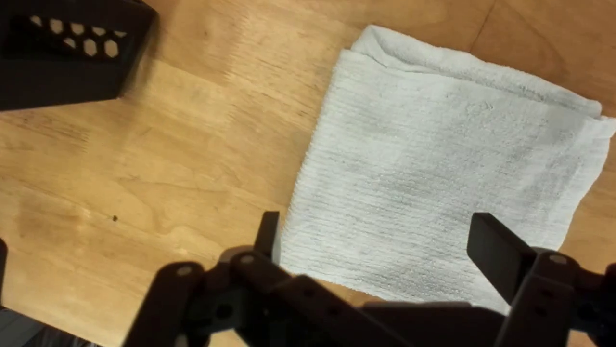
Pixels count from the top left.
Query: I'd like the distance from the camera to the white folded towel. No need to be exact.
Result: Roughly 28cm from the viewpoint.
